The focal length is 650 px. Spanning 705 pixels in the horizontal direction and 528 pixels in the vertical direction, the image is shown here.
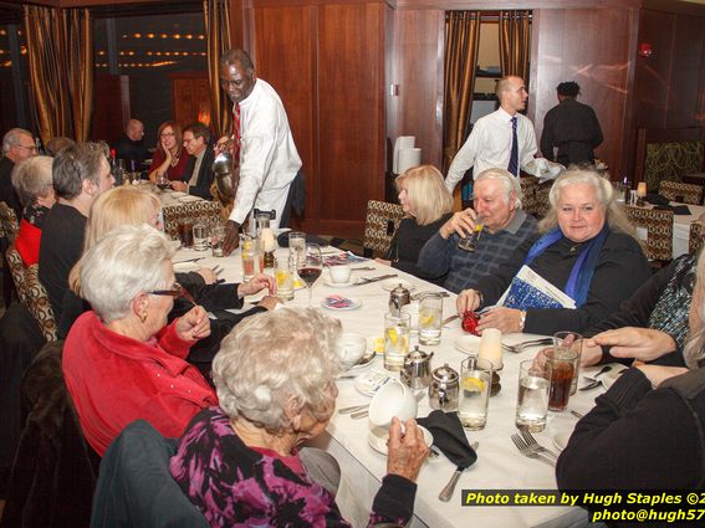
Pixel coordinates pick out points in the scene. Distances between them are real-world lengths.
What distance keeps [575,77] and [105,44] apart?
7.36 meters

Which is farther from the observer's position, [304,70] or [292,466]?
[304,70]

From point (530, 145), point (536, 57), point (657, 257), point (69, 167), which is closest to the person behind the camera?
point (69, 167)

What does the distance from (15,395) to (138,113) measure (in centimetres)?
923

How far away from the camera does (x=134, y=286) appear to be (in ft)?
6.04

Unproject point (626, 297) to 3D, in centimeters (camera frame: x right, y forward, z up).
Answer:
(107, 254, -13)

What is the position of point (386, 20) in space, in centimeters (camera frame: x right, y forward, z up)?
(37, 719, 272)

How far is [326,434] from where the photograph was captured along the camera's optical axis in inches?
69.5

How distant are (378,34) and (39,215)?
4611mm

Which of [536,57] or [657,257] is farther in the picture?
[536,57]

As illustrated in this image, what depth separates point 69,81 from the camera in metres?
8.48

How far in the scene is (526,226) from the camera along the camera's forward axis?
3.22 meters

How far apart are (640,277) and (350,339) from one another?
1242 mm

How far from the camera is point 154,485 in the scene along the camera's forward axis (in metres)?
1.18

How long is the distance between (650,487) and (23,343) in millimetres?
1877

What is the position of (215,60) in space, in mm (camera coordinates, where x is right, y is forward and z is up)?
(-1647, 7759, 2456)

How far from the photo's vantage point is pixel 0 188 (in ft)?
19.4

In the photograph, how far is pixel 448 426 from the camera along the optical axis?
5.30 ft

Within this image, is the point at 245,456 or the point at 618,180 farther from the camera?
the point at 618,180

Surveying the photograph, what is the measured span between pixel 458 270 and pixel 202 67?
8.64 m

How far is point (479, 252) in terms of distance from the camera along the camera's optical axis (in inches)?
129

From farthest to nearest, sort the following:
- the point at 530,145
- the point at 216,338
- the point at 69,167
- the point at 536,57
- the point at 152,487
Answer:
the point at 536,57, the point at 530,145, the point at 69,167, the point at 216,338, the point at 152,487

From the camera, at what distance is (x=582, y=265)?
8.57ft
